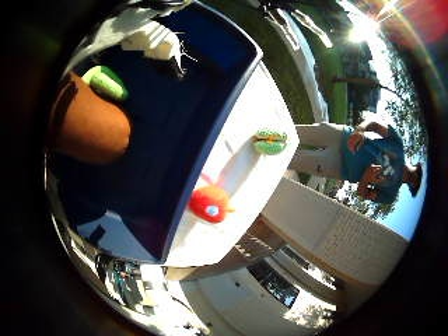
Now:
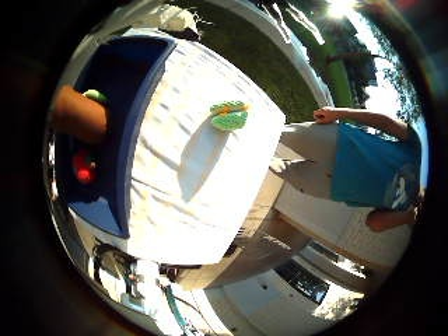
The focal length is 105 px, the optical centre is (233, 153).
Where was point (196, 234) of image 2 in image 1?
[212, 240]
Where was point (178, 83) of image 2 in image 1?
hidden
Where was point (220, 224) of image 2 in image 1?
[233, 231]
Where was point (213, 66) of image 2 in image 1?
[262, 85]
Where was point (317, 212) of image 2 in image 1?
[297, 220]
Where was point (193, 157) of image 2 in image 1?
[230, 175]
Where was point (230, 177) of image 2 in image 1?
[252, 192]
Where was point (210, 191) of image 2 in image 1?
[235, 204]
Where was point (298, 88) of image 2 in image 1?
[301, 103]
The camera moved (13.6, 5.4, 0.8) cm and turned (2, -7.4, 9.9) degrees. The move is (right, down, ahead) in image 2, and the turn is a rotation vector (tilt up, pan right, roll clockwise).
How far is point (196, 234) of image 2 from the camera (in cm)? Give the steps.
Same point in image 1: (212, 240)
Lens distortion: too large to triangulate
Estimated depth ~ 27.6 cm
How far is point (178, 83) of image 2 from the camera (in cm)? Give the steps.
Same point in image 1: hidden, so can't triangulate
Estimated depth ~ 20.7 cm
